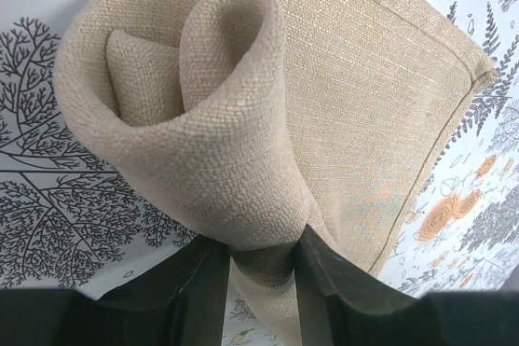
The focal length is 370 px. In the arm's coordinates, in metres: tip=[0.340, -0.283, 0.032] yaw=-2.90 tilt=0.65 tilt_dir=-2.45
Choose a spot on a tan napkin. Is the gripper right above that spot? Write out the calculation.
Tan napkin: at (267, 95)
Spot straight below the gripper: (243, 209)
Error right in the image: about -0.014 m, ignoring height (the point only appears right of the landing spot because of the viewpoint)
Error up in the image: about 0.067 m
Image right, in the arm's axes = (cos(yaw), sin(yaw)) = (cos(-2.90), sin(-2.90)) = (-0.971, -0.239)
Image up, in the arm's axes = (-sin(yaw), cos(yaw)) = (0.239, -0.971)
Move = error right * image right + error up * image up = -0.014 * (-0.971, -0.239) + 0.067 * (0.239, -0.971) = (0.030, -0.062) m
Goal = tip + move = (0.340, -0.283) + (0.030, -0.062) = (0.370, -0.345) m
Distance to move = sqrt(0.030^2 + (-0.062)^2) = 0.069 m
Lined up (within 0.02 m)? 0.069 >= 0.02, so no
